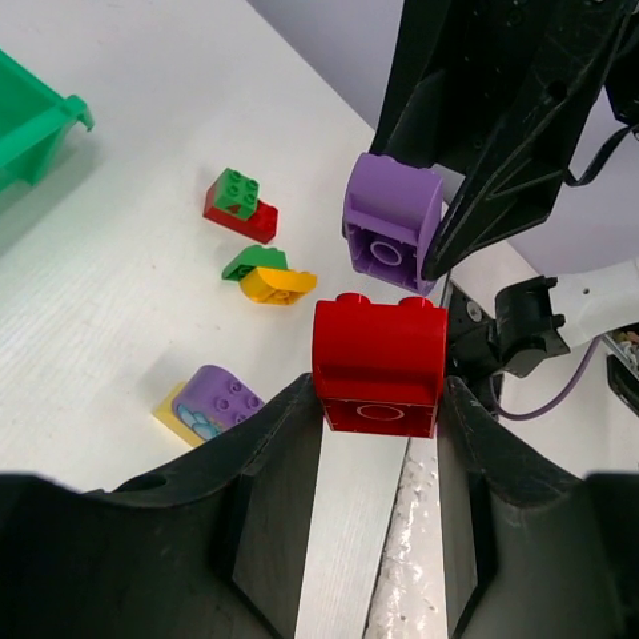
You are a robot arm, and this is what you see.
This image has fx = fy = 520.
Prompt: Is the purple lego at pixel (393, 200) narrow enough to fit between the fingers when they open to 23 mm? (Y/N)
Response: N

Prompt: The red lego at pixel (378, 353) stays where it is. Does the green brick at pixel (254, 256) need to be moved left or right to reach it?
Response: Right

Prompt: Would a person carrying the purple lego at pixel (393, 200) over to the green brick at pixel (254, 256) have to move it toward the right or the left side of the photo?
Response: Left

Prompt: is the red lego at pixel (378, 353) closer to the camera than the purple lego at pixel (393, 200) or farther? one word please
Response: Closer

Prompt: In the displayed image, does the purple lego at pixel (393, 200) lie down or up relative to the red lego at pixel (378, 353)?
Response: Up

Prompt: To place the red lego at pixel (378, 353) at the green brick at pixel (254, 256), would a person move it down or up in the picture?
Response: Up

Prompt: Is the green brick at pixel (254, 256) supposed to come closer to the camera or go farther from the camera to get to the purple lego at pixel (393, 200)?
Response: Closer

